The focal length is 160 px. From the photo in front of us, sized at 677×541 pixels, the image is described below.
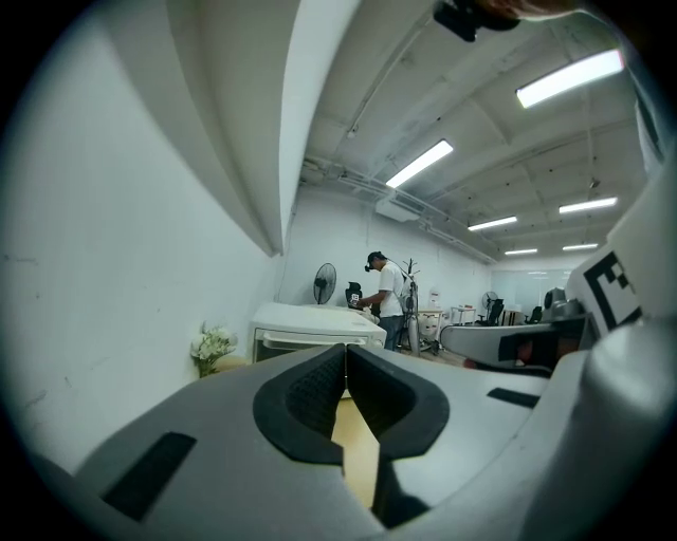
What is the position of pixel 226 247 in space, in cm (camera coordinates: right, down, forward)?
(-46.0, -8.3, 55.7)

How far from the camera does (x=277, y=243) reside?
1.812m

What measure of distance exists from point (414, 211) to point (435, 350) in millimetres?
2944

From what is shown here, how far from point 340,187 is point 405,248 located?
2211 mm

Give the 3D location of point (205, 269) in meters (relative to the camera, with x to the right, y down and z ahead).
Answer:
(-0.421, 0.005, 0.408)

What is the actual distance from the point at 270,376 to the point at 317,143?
280.6 cm

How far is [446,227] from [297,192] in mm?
4036

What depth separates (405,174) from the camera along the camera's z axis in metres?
2.142

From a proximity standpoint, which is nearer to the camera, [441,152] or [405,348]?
[441,152]

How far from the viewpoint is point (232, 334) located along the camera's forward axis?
0.432 meters

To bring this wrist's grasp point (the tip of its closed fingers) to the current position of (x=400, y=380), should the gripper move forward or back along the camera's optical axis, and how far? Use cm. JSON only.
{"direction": "back", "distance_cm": 4.7}

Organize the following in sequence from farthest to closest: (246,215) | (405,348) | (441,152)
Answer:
(405,348), (441,152), (246,215)

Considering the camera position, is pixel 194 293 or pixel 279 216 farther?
pixel 279 216

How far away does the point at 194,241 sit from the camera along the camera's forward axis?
0.318 metres

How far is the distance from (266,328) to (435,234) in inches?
188.24

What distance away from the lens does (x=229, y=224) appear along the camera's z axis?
53.0 centimetres

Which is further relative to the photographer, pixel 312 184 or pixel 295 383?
pixel 312 184

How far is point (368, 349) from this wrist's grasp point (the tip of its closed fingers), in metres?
0.015

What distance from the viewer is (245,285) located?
969 millimetres

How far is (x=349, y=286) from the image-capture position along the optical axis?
9.976 feet

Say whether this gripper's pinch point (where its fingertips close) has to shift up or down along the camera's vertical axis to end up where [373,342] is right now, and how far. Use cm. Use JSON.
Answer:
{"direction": "down", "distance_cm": 18.1}

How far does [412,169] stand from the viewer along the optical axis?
1993mm

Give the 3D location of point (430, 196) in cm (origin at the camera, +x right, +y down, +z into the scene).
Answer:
(202.4, -167.1, 321.6)

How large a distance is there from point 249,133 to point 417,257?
436.9 centimetres

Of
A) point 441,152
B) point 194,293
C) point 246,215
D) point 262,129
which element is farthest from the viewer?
point 441,152

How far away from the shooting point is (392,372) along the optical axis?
70 millimetres

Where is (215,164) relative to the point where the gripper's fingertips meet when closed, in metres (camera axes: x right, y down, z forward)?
(-0.344, -0.332, 0.203)
